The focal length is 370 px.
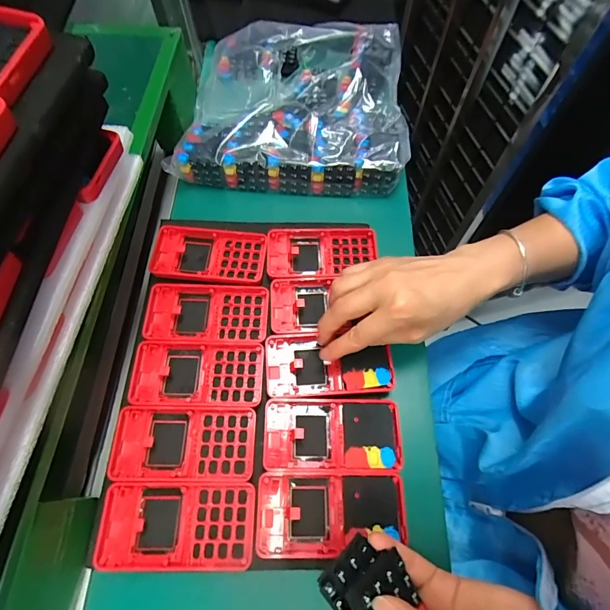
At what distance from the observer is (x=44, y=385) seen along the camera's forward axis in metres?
0.233

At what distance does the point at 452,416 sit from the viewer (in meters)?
0.377

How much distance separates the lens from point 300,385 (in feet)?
1.173

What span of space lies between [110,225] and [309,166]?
0.244 meters

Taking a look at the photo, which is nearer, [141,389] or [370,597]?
[370,597]

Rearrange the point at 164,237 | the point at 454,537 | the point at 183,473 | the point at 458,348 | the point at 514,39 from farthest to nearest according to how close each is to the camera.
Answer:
1. the point at 514,39
2. the point at 458,348
3. the point at 164,237
4. the point at 454,537
5. the point at 183,473

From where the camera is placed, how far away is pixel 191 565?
293 mm

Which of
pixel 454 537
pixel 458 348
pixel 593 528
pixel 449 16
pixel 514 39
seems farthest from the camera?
pixel 449 16

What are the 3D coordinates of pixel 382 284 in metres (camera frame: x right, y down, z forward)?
(0.064, -0.017, 0.306)

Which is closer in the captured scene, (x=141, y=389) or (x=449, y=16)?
(x=141, y=389)

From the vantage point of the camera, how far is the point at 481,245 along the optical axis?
13.63 inches

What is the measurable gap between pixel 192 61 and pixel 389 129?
1.037 ft

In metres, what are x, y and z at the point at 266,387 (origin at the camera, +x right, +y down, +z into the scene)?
(-0.037, 0.079, 0.354)

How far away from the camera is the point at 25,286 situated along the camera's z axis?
0.696 ft

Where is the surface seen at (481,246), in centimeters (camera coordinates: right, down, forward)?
(16.4, -5.5, 34.5)

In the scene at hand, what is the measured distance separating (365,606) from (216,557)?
123 millimetres

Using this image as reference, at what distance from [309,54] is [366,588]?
662 millimetres

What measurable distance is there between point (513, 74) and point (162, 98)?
20.79 inches

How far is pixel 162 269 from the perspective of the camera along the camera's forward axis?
40.3 cm

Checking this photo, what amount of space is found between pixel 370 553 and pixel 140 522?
0.182 metres

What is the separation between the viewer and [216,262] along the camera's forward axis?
0.415m

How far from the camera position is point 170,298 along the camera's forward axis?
393 mm

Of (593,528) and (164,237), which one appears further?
(164,237)
